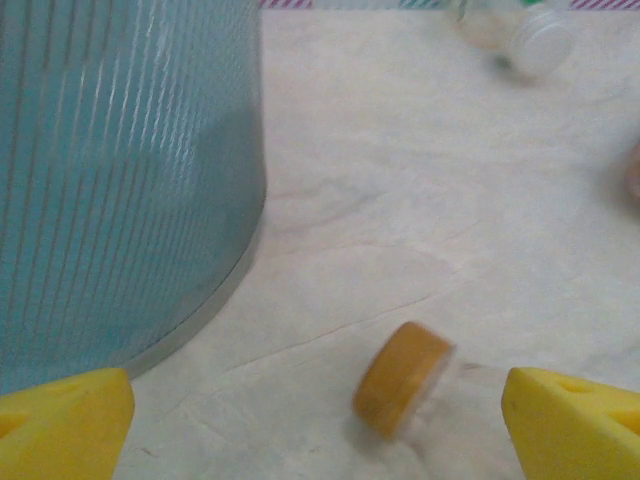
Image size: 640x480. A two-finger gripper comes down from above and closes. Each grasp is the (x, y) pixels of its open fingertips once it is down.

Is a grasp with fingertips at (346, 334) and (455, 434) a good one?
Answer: Yes

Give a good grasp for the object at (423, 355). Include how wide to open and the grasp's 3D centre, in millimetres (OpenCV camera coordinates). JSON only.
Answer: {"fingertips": [[343, 358], [435, 433]], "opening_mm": 42, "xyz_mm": [27, 57, 146]}

